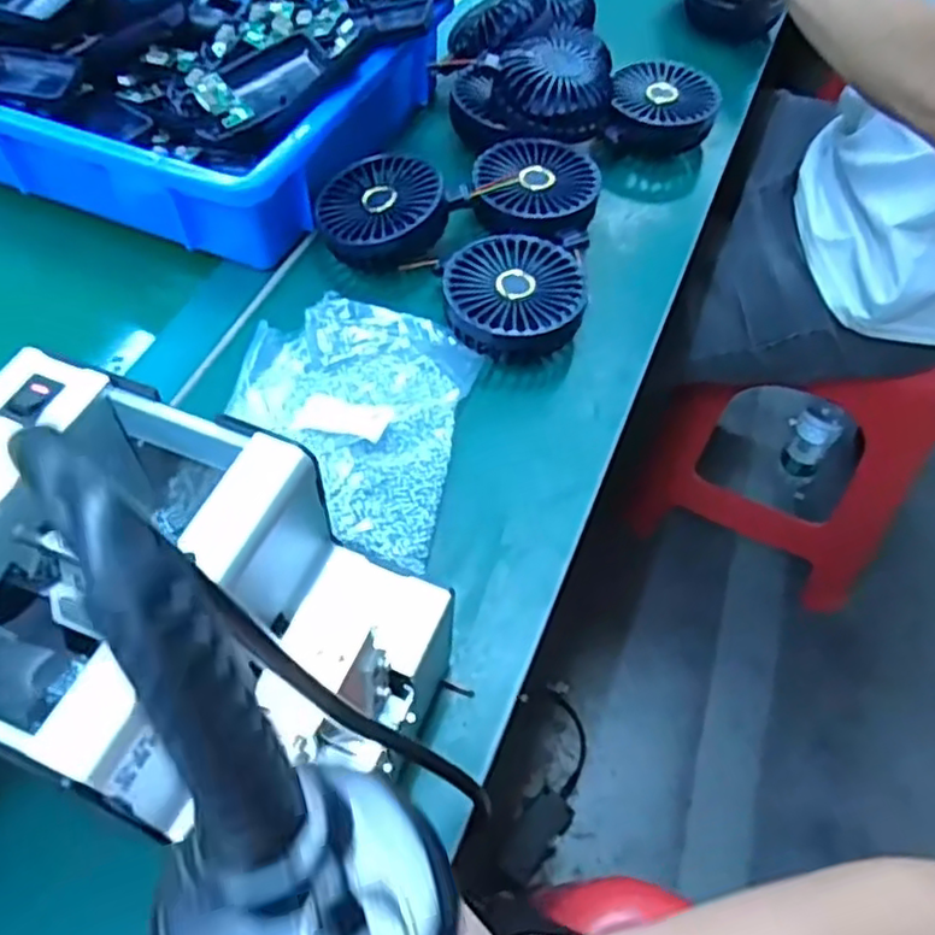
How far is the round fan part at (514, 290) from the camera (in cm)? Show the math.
Opposite edges: (442, 298), (587, 298)
Physical span ≈ 9.0 cm
Span in the image = 587 - 442 = 145 px
Focal length ≈ 790 px
Distance = focal length · physical span / span in the image = 790 · 9.0 / 145 = 49.0 cm
